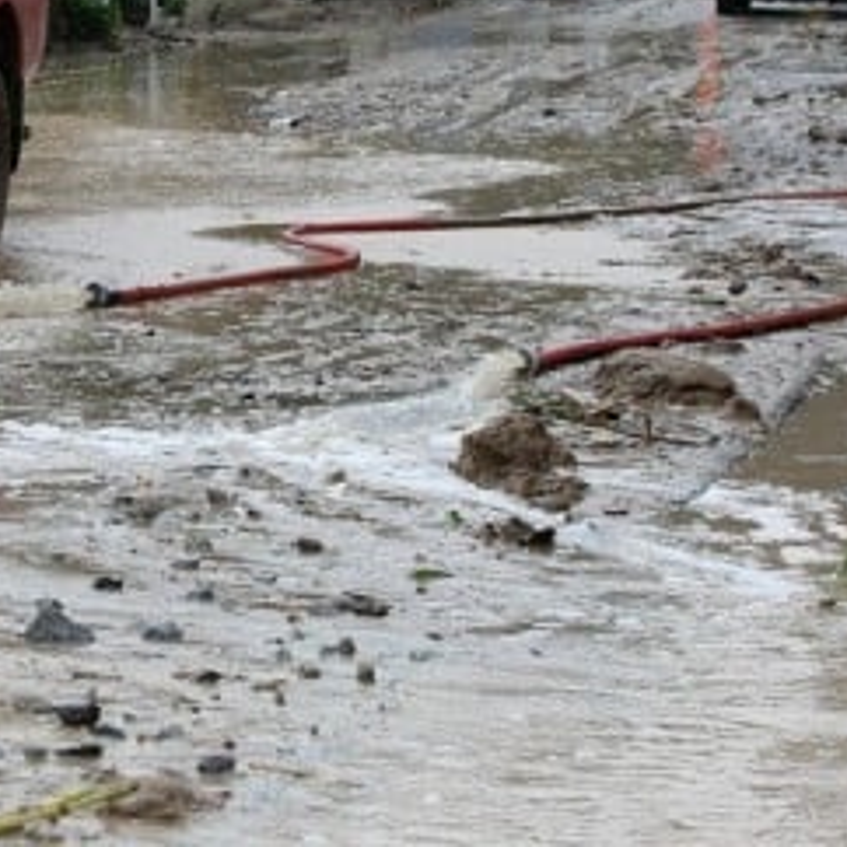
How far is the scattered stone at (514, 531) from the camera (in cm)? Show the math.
Edges: (482, 524), (555, 540)
Real span ≈ 16.6 cm
Span in pixels = √((555 − 482)² + (540 − 524)²) = 75 px
Focal length ≈ 3720 px
Depth = focal length × real span / span in pixels = 3720 × 16.6 / 75 = 823.4 cm
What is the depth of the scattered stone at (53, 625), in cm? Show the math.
Edges: (23, 631), (93, 634)
Real span ≈ 13.4 cm
Span in pixels = √((93 − 23)² + (634 − 631)²) = 70 px
Depth = focal length × real span / span in pixels = 3720 × 13.4 / 70 = 712.1 cm
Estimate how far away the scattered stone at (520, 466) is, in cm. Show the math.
Edges: (459, 442), (587, 488)
Real span ≈ 33.0 cm
Span in pixels = √((587 − 459)² + (488 − 442)²) = 136 px
Depth = focal length × real span / span in pixels = 3720 × 33.0 / 136 = 902.6 cm
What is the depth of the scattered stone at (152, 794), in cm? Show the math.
Edges: (114, 794), (216, 801)
Real span ≈ 16.1 cm
Span in pixels = √((216 − 114)² + (801 − 794)²) = 102 px
Depth = focal length × real span / span in pixels = 3720 × 16.1 / 102 = 587.2 cm
